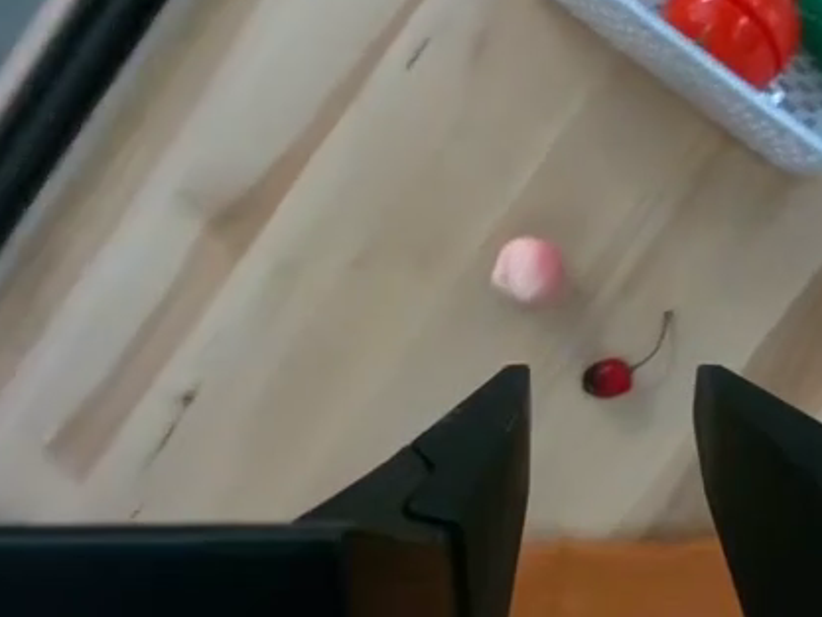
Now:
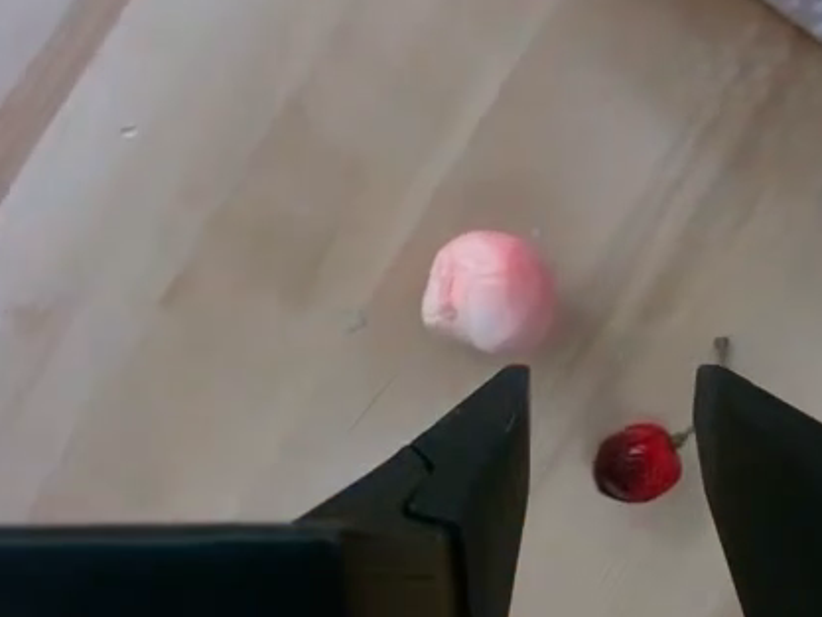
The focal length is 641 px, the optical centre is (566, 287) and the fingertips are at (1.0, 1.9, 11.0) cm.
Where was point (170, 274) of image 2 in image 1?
[356, 251]
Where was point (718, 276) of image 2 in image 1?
[668, 274]
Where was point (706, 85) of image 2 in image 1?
[666, 161]
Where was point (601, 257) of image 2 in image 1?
[595, 258]
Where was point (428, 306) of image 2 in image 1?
[494, 277]
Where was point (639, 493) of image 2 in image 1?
[606, 392]
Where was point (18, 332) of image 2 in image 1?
[276, 276]
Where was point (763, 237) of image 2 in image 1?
[698, 252]
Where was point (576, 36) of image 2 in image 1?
[590, 130]
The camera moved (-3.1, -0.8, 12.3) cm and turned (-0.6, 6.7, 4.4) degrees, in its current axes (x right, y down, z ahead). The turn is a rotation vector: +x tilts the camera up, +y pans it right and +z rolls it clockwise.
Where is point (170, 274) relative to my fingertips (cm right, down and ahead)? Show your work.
In image 1: (356, 251)
Lens distortion: small
Without the rotation = (356, 251) rotated by (0.6, -6.7, -4.4) degrees = (267, 262)
Disparity in x = 267 − 170 = 97 px
Pixels from centre = 267 − 566 = -299 px
Depth = (focal length × move right − pixels from centre × move ahead) / disparity = (641 × (-3.1) − (-299) × 12.3) / 97 = (-1987.1 − (-3677.7)) / 97 = 1690.6 / 97 = 17.4 cm
Right of the camera ≈ -10.9 cm
Down from the camera ≈ -0.3 cm
Offset = (right, down, depth) − fingertips = (-10.9, -0.3, 17.4) − (1.0, 1.9, 11.0) = (-11.9, -2.2, 6.4) cm
Would the fingertips close on that exact spot? no
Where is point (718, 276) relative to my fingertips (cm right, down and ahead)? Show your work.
In image 1: (668, 274)
Lens distortion: small
Without the rotation = (668, 274) rotated by (0.6, -6.7, -4.4) degrees = (591, 263)
Disparity in x = 591 − 718 = -127 px
Pixels from centre = 591 − 566 = 25 px
Depth = (focal length × move right − pixels from centre × move ahead) / disparity = (641 × (-3.1) − 25 × 12.3) / (-127) = (-1987.1 − 307.5) / (-127) = -2294.6 / (-127) = 18.1 cm
Right of the camera = (x − centre x) × depth / focal length = (718 − 566) × 18.1 / 641 = 4.3 cm
Down from the camera = (y − centre y) × depth / focal length = (276 − 287) × 18.1 / 641 = -0.3 cm
Offset = (right, down, depth) − fingertips = (4.3, -0.3, 18.1) − (1.0, 1.9, 11.0) = (3.3, -2.2, 7.1) cm
Would the fingertips close on that exact spot? no
